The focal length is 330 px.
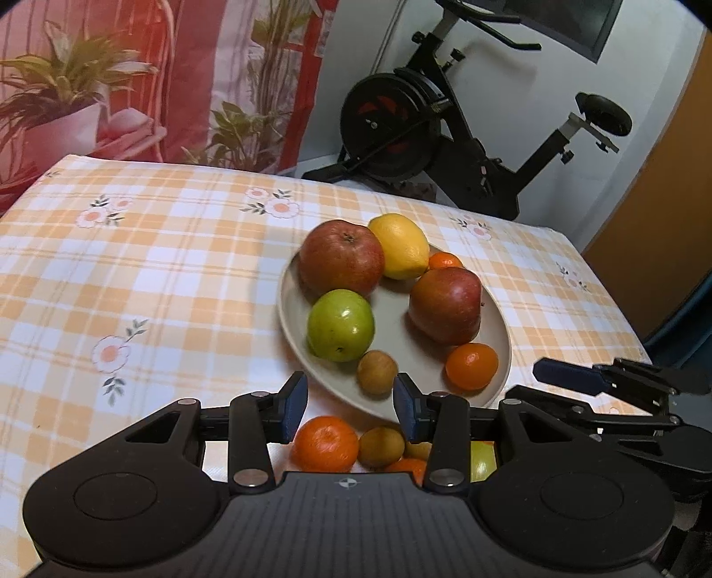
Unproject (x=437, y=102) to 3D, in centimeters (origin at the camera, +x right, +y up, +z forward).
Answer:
(32.4, 72.0, 101.2)

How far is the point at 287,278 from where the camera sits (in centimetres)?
25.0

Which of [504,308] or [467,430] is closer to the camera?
[467,430]

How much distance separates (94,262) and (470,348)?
323 mm

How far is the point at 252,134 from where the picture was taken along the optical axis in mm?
740

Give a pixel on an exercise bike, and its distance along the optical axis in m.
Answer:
[463,163], 1.116 m

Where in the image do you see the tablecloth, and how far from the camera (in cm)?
(134, 267), 24.1 cm

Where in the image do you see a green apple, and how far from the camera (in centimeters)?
(341, 325), 20.7 centimeters

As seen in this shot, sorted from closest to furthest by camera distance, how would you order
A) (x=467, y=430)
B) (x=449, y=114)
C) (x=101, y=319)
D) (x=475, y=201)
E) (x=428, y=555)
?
(x=428, y=555) < (x=467, y=430) < (x=101, y=319) < (x=449, y=114) < (x=475, y=201)

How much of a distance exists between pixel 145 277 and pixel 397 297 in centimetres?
21.7

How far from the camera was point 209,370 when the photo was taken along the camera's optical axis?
20.6 cm

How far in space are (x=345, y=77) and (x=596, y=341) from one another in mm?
1422

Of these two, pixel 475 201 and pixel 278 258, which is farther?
pixel 475 201

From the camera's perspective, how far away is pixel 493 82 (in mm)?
1070

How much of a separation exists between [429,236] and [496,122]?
45.30 inches

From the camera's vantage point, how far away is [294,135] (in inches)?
35.21

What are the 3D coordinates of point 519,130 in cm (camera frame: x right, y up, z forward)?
(70.7, 70.3, 110.4)

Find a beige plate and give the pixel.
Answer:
[501, 320]

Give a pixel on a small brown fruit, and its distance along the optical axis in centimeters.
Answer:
(377,371), 20.9 centimeters

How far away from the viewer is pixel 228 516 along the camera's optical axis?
47 millimetres

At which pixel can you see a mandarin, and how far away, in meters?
(325, 443), 0.169 meters

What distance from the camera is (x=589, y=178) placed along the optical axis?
1.001 metres

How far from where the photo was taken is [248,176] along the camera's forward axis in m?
0.380
